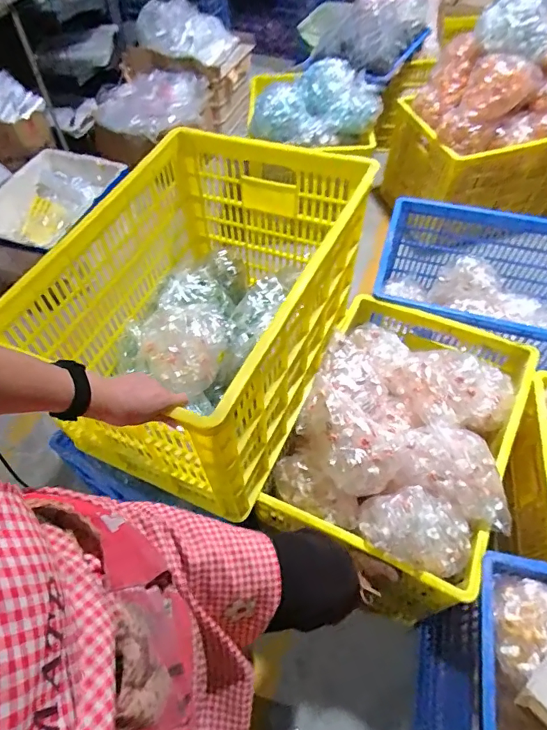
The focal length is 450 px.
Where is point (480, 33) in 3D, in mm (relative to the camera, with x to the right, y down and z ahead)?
(626, -1013, 1525)

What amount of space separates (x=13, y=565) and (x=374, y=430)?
0.75 meters

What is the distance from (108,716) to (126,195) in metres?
0.87

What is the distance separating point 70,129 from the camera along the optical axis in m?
1.91

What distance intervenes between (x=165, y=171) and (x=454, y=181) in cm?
110.3

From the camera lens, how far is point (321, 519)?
0.89 metres

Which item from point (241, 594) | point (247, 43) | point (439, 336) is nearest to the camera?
point (241, 594)

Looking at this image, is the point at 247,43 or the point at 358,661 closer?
the point at 358,661

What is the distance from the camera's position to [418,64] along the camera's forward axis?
1983 mm

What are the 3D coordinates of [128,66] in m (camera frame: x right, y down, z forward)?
(-0.645, -1.289, 1.995)

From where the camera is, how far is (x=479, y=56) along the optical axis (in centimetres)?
157.0

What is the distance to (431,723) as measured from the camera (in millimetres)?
893

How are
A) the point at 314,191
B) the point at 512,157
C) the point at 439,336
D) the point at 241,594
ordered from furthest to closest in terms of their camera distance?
the point at 512,157
the point at 439,336
the point at 314,191
the point at 241,594

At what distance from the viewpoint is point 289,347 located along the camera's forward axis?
2.627 ft

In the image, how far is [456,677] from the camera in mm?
860

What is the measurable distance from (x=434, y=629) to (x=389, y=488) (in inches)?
16.36

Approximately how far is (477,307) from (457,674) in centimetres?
94.9

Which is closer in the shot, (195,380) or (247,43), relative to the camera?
(195,380)

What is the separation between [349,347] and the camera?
1039mm

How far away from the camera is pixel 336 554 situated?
60.1cm

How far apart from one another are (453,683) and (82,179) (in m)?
1.90

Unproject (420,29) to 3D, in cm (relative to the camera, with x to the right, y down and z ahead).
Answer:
(55.3, -128.2, 188.2)

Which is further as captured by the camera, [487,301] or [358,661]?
[487,301]
